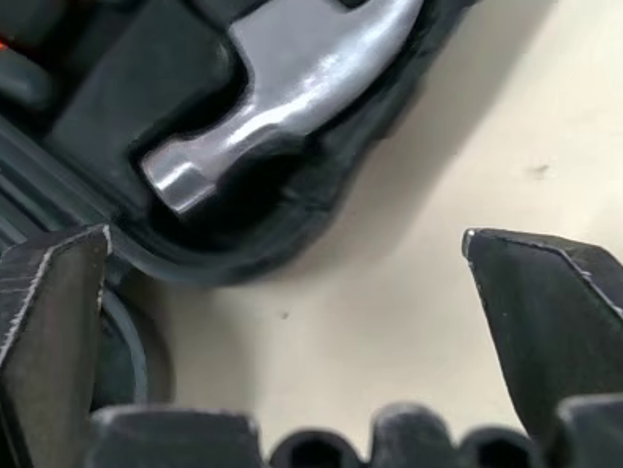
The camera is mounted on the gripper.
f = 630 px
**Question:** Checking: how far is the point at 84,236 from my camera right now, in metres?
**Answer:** Estimated at 0.088 metres.

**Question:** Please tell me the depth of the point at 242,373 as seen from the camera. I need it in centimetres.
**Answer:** Close to 16.0 centimetres.

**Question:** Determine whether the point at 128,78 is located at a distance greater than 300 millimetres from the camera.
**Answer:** No

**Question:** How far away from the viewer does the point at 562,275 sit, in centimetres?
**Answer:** Roughly 8.1 centimetres.

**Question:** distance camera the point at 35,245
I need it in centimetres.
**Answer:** 7.8 centimetres.

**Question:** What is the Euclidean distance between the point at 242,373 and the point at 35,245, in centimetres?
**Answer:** About 9.1 centimetres.

